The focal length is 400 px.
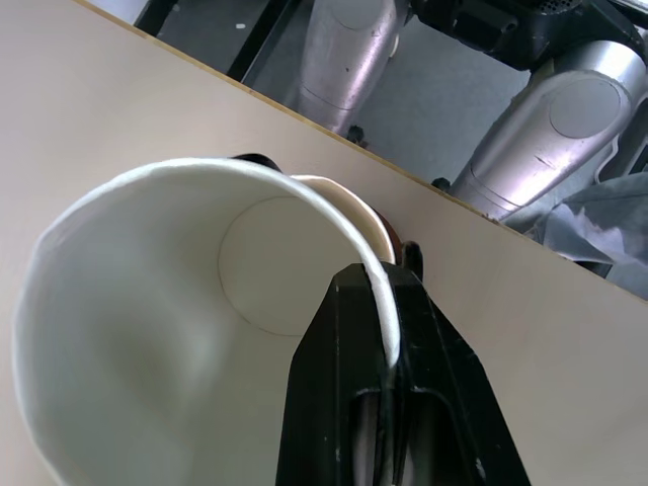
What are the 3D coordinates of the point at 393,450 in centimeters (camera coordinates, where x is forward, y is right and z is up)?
(6.3, 1.1, -3.3)

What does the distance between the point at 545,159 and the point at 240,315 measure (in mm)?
325

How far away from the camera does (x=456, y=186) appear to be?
1.536 feet

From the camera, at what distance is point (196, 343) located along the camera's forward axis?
0.430 ft

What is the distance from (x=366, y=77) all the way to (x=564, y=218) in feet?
1.63

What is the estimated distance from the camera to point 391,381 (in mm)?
61

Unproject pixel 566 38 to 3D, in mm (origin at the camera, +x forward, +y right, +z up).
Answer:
(320, 198, 168)

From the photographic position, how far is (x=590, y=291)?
26.3cm

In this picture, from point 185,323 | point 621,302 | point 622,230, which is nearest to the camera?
point 185,323

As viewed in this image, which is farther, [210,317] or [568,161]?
[568,161]

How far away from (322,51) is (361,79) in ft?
0.17

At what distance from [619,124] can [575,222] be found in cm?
40.8

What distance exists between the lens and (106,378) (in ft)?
0.30

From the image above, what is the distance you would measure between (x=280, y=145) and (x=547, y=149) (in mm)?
239

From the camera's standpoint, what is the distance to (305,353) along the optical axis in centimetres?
6.5

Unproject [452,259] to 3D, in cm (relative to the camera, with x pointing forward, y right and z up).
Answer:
(26.7, 8.6, -1.0)

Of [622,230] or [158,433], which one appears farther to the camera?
[622,230]

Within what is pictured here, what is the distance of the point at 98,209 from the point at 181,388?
0.07m

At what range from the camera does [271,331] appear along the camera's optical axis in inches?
5.85

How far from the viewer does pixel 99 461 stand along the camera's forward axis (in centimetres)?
7.8

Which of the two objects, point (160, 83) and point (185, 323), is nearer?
point (185, 323)

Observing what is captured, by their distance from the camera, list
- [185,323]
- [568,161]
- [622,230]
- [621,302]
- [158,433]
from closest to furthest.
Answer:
[158,433] → [185,323] → [621,302] → [568,161] → [622,230]

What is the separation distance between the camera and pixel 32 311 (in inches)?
2.93
